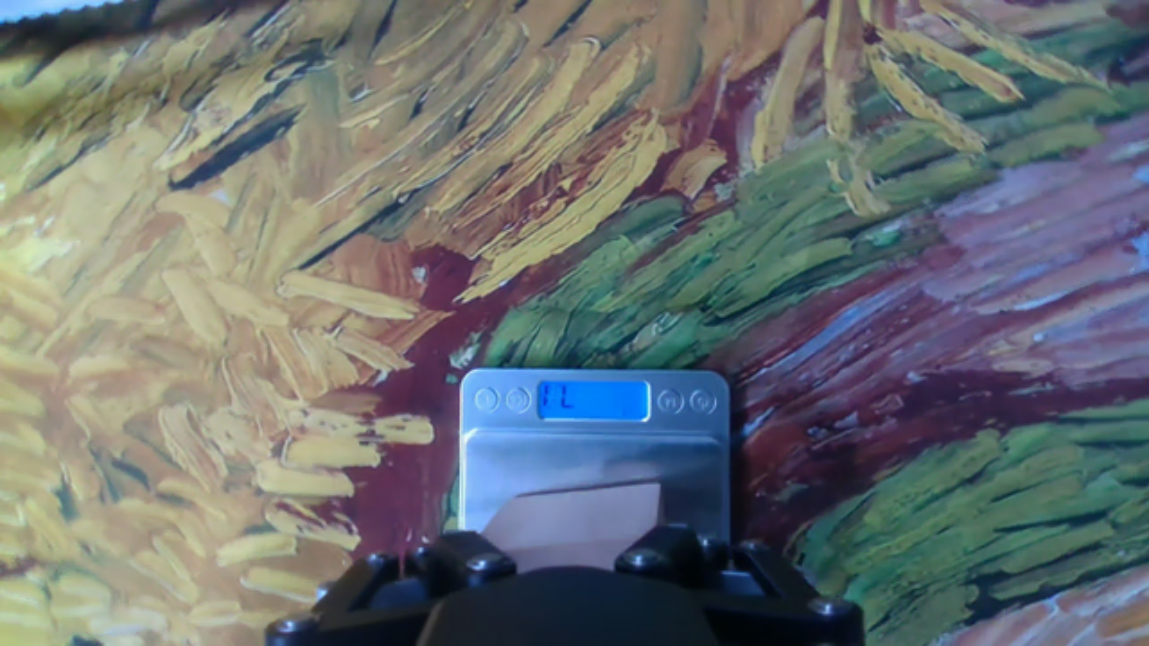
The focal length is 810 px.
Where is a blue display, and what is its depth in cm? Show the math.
Position in the image: (571, 401)
Opposite edges: (539, 399), (648, 402)
Size in the image = √((648 − 539)² + (402 − 399)²) = 109 px
Actual size ≈ 4.1 cm
Distance = focal length × actual size ÷ size in the image = 810 × 4.1 ÷ 109 = 30.5 cm
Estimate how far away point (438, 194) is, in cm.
31.8
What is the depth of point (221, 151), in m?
0.325
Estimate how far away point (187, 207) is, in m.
0.326
